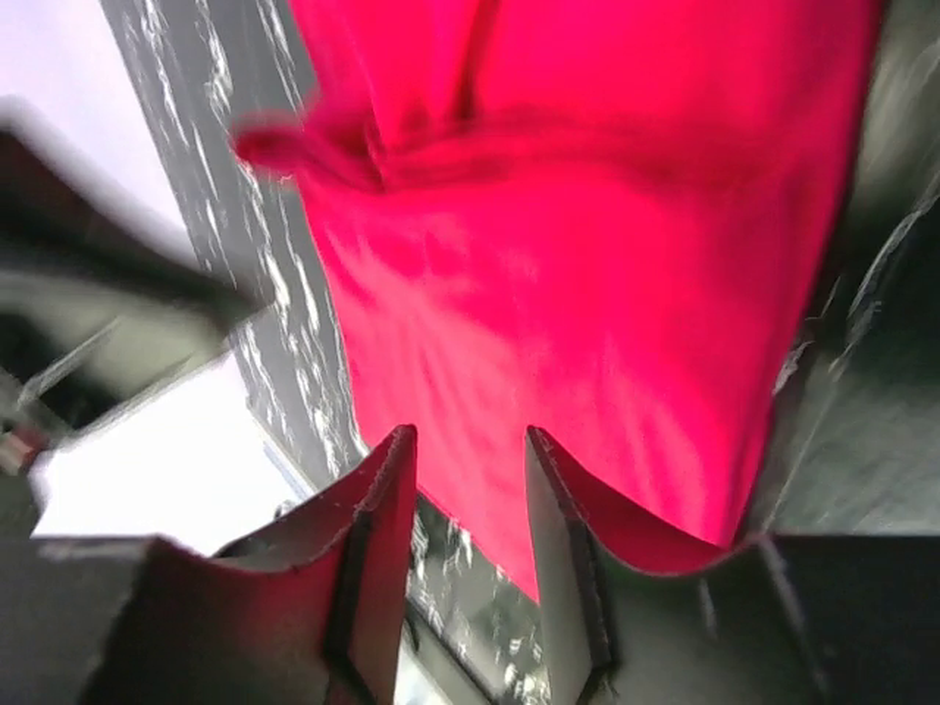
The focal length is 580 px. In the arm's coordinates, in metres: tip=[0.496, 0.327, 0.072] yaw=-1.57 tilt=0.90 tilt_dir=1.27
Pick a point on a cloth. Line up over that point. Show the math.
Cloth: at (573, 201)
Going straight down, the gripper lands at: (582, 368)
Gap right in the image ≈ -0.008 m
Gap up in the image ≈ 0.050 m
Image right, in the arm's axes = (cos(yaw), sin(yaw)) = (cos(-1.57), sin(-1.57)) = (0.001, -1.000)
Image up, in the arm's axes = (-sin(yaw), cos(yaw)) = (1.000, 0.001)
Move = gap right * image right + gap up * image up = -0.008 * (0.001, -1.000) + 0.050 * (1.000, 0.001) = (0.050, 0.008) m
Target = tip + move = (0.496, 0.327) + (0.050, 0.008) = (0.546, 0.335) m
Distance to move = sqrt(0.050^2 + 0.008^2) = 0.051 m
Lined up to begin with (within 0.02 m)? 0.051 >= 0.02, so no
